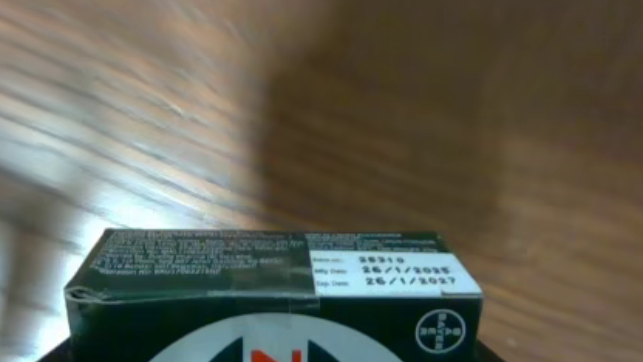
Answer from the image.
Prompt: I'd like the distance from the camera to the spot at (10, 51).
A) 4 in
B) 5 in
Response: B) 5 in

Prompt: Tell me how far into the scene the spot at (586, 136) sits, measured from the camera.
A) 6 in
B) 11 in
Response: A) 6 in

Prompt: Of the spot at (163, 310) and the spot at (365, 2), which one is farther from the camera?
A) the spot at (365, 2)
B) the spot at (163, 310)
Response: A) the spot at (365, 2)

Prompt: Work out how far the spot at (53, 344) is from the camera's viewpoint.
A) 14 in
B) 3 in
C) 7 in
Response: C) 7 in

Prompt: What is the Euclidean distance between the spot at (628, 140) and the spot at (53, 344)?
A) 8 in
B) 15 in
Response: A) 8 in

